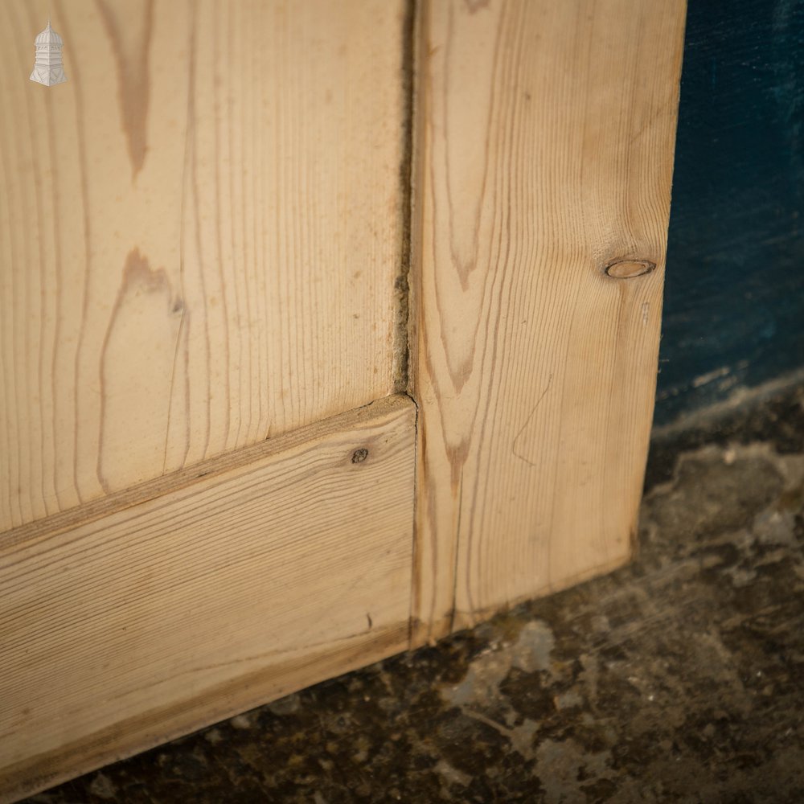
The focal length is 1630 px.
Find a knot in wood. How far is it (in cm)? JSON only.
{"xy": [629, 268], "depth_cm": 65.1}
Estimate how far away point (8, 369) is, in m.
0.544
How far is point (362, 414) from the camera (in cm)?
63.9
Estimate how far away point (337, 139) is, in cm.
56.3
